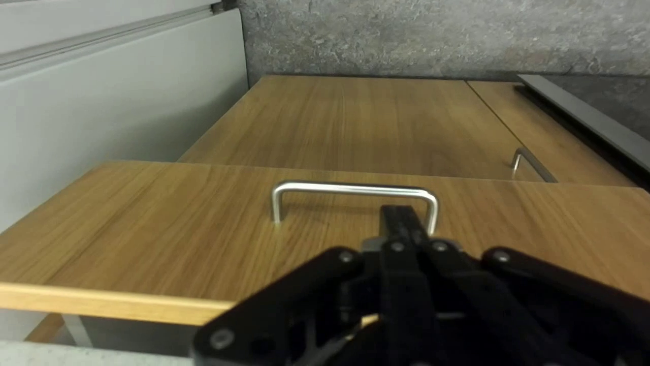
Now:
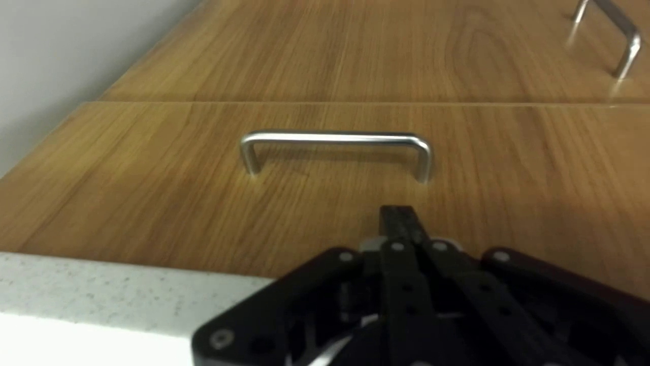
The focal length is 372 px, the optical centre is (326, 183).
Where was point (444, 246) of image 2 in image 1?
on the gripper
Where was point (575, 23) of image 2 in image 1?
[513, 169]
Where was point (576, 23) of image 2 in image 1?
[514, 170]
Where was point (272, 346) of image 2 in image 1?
on the gripper
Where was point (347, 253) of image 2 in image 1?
on the gripper
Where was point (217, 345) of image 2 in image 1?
on the gripper
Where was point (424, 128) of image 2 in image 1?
hidden
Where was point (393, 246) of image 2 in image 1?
on the gripper
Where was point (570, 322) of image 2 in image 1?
on the gripper
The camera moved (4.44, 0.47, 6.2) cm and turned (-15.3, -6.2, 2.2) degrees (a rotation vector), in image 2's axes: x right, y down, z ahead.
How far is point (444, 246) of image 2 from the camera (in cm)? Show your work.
Same point in image 1: it moves with the camera, so can't triangulate
Depth by eye ≈ 12.8 cm
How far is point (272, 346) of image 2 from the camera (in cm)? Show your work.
Same point in image 1: it moves with the camera, so can't triangulate
Depth by eye ≈ 8.7 cm
